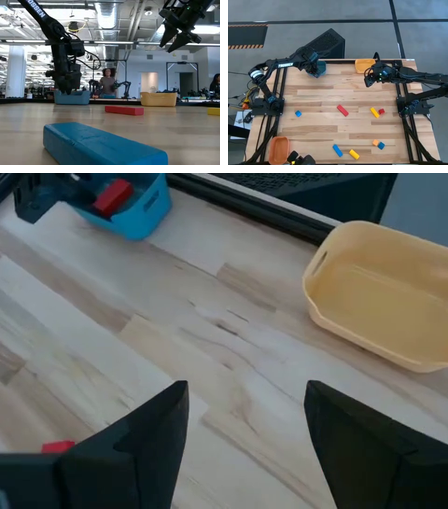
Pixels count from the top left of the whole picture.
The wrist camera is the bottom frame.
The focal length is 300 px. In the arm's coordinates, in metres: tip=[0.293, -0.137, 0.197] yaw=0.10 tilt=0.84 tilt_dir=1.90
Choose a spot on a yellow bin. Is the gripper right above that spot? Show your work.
Yellow bin: at (403, 295)
Going straight down, the gripper lands at: (280, 452)
Gap right in the picture ≈ 0.139 m
Gap up in the picture ≈ 0.150 m
Picture right, in the arm's axes = (cos(yaw), sin(yaw)) = (cos(0.10), sin(0.10)) = (0.995, 0.100)
Picture up, in the arm's axes = (-sin(yaw), cos(yaw)) = (-0.100, 0.995)
Move = gap right * picture right + gap up * picture up = 0.139 * (0.995, 0.100) + 0.150 * (-0.100, 0.995) = (0.123, 0.163) m
New position = tip + move = (0.293, -0.137) + (0.123, 0.163) = (0.416, 0.026) m
Length of the move = sqrt(0.123^2 + 0.163^2) = 0.204 m
Lined up (within 0.02 m)? 0.204 >= 0.02, so no
